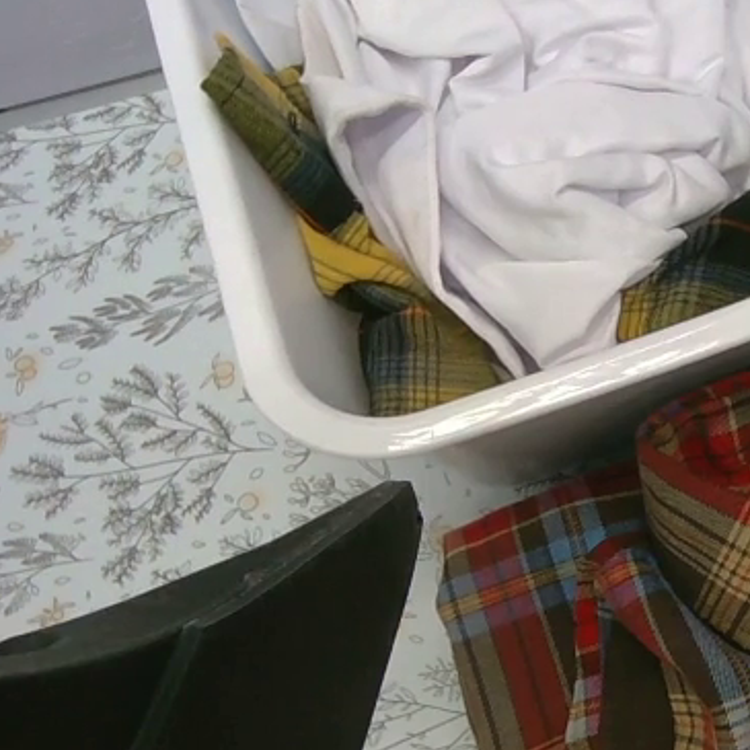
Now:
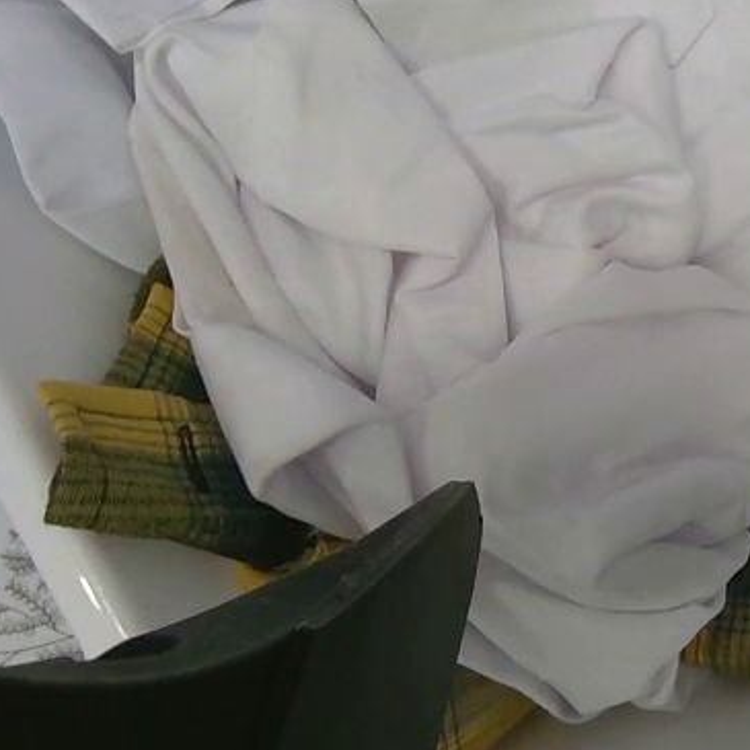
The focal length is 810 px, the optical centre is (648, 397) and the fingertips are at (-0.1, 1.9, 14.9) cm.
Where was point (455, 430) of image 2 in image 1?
[471, 126]
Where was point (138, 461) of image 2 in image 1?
[261, 93]
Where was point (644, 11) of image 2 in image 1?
out of view
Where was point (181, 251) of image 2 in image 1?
[313, 52]
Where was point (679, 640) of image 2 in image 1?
[618, 281]
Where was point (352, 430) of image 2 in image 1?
[401, 113]
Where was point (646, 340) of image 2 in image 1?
[613, 93]
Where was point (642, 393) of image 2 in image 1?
[604, 116]
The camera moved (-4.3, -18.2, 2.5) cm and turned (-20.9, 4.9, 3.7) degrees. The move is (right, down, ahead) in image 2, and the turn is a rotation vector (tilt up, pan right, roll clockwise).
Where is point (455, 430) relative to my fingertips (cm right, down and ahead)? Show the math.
In image 1: (471, 126)
Lens distortion: small
Corrected for the turn = (471, 126) rotated by (20.9, -4.9, -3.7) degrees = (313, -263)
Parallax in y = -263 - 430 = -693 px
Pixels from centre = -263 - 397 = -660 px
Depth = (focal length * move down - pixels from centre * move ahead) / parallax = (810 * (-18.2) - (-660) * 2.5) / (-693) = (-14742 - (-1650)) / (-693) = -13092 / (-693) = 18.9 cm
Right of the camera = (x - centre x) * depth / focal length = (455 - 648) * 18.9 / 810 = -4.5 cm
Down from the camera = (y - centre y) * depth / focal length = (430 - 397) * 18.9 / 810 = 0.8 cm
Offset = (right, down, depth) - fingertips = (-4.5, 0.8, 18.9) - (-0.1, 1.9, 14.9) = (-4.4, -1.1, 4.0) cm
Between the fingers? no
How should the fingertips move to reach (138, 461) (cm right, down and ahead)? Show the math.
In image 1: (261, 93)
Lens distortion: small
Corrected for the turn = (261, 93) rotated by (20.9, -4.9, -3.7) degrees = (23, -311)
Parallax in y = -311 - 461 = -772 px
Pixels from centre = -311 - 397 = -708 px
Depth = (focal length * move down - pixels from centre * move ahead) / parallax = (810 * (-18.2) - (-708) * 2.5) / (-772) = (-14742 - (-1770)) / (-772) = -12972 / (-772) = 16.8 cm
Right of the camera = (x - centre x) * depth / focal length = (138 - 648) * 16.8 / 810 = -10.6 cm
Down from the camera = (y - centre y) * depth / focal length = (461 - 397) * 16.8 / 810 = 1.3 cm
Offset = (right, down, depth) - fingertips = (-10.6, 1.3, 16.8) - (-0.1, 1.9, 14.9) = (-10.5, -0.6, 1.9) cm
Between the fingers? no
